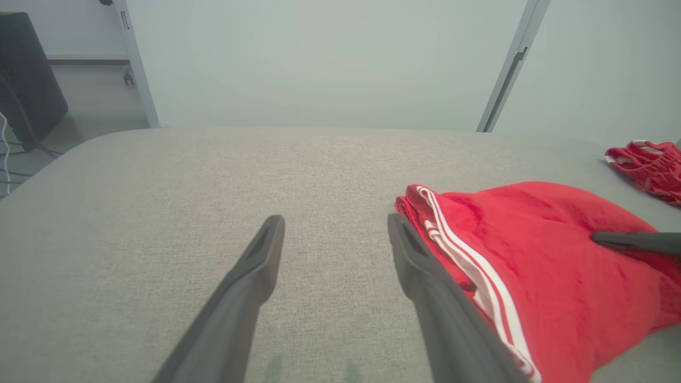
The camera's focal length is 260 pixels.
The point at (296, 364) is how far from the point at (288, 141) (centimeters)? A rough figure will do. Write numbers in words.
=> thirty centimetres
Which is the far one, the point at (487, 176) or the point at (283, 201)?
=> the point at (487, 176)
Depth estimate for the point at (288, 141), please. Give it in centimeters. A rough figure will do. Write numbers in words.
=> forty centimetres
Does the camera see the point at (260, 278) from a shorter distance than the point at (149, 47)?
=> yep
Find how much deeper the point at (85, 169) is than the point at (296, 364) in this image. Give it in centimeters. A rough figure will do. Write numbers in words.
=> fifteen centimetres
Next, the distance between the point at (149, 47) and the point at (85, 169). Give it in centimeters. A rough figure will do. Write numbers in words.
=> thirty-five centimetres
